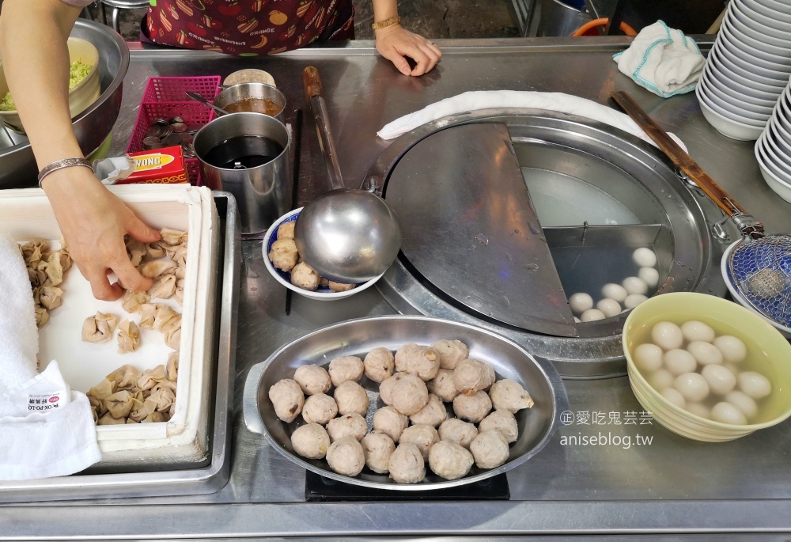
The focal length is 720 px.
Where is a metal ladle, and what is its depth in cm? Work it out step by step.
Position in the image: (343, 215)
Edge pixels: (305, 68), (361, 282)
Size in pixels = √((361 − 305)² + (282 − 68)²) = 221 px
True size ≈ 26.7 cm
Distance from the camera = focal length × true size ÷ size in pixels = 720 × 26.7 ÷ 221 = 87.0 cm
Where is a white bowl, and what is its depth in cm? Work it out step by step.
Position in the image: (286, 275)
Edge pixels: (264, 237), (343, 297)
Size in pixels = √((343 − 264)² + (297 − 237)²) = 99 px
True size ≈ 12.4 cm
Distance from the camera = focal length × true size ÷ size in pixels = 720 × 12.4 ÷ 99 = 90.2 cm
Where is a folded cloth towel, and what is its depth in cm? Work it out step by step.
Position in the image: (516, 102)
Edge pixels: (379, 130), (683, 142)
Size in pixels = √((683 − 379)² + (142 − 130)²) = 304 px
True size ≈ 49.8 cm
Distance from the camera = focal length × true size ÷ size in pixels = 720 × 49.8 ÷ 304 = 117.9 cm
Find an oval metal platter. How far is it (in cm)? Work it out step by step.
Position in the image: (392, 339)
Edge pixels: (245, 382), (565, 394)
Size in pixels = √((565 − 245)² + (394 − 382)²) = 320 px
True size ≈ 36.4 cm
Distance from the camera = focal length × true size ÷ size in pixels = 720 × 36.4 ÷ 320 = 81.9 cm
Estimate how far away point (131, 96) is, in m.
1.190
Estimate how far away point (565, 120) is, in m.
1.180
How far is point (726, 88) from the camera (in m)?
1.154
